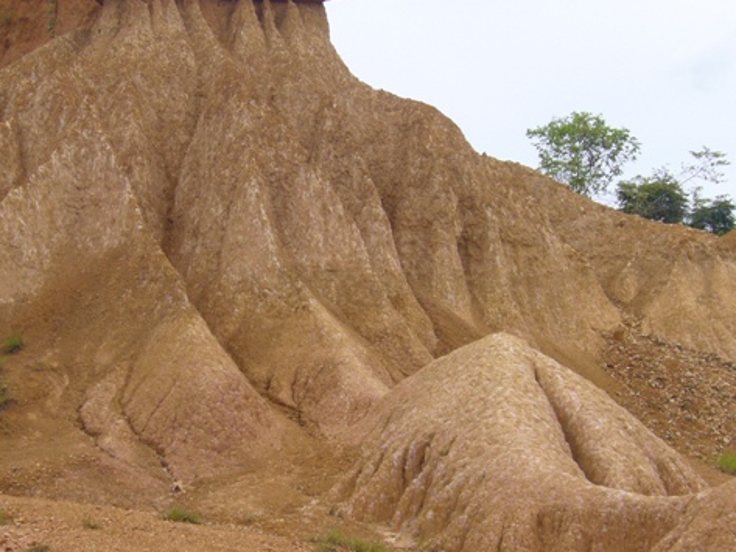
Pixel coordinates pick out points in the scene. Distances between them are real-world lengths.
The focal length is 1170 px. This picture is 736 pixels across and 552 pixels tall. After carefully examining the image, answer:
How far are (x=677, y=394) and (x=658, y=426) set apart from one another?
1.98 m

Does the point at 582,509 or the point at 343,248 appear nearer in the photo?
the point at 582,509

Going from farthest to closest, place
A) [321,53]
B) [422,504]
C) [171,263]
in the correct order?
[321,53] > [171,263] > [422,504]

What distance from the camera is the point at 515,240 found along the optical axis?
32.3 meters

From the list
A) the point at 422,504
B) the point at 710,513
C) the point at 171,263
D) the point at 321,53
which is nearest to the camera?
the point at 710,513

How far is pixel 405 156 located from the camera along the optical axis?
31.1 meters

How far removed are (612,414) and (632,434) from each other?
0.49 meters

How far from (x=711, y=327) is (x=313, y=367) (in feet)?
57.5

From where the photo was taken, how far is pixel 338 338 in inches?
960

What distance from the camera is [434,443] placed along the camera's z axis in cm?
1915

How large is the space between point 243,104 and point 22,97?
18.4 ft

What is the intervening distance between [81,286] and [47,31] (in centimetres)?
1250

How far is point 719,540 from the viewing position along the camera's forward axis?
582 inches

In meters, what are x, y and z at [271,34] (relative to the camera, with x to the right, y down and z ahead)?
(-2.71, -6.78, 32.79)

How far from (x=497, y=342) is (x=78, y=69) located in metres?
13.7

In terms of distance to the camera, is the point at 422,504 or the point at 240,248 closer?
the point at 422,504

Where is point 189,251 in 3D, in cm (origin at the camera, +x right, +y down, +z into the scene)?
(-410, -57, 2667)

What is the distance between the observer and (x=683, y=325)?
121 ft

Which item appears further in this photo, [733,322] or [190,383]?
[733,322]

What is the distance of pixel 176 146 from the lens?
95.1ft

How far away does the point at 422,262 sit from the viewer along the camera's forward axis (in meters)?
29.8

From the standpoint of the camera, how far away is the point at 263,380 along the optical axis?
940 inches

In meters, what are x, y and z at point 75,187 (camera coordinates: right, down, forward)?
(-6.61, -2.01, 26.11)
